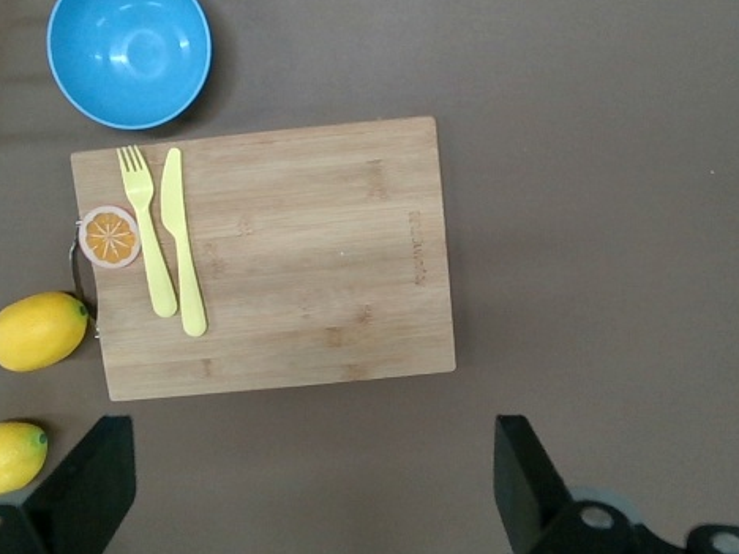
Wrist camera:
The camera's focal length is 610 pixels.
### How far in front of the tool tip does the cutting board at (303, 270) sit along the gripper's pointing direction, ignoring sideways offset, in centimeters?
~39.6 cm

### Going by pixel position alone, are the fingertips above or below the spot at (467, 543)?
above

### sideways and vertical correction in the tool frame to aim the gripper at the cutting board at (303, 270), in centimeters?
3.6 cm to the left and 3.9 cm down

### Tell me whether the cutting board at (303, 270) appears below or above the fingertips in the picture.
above

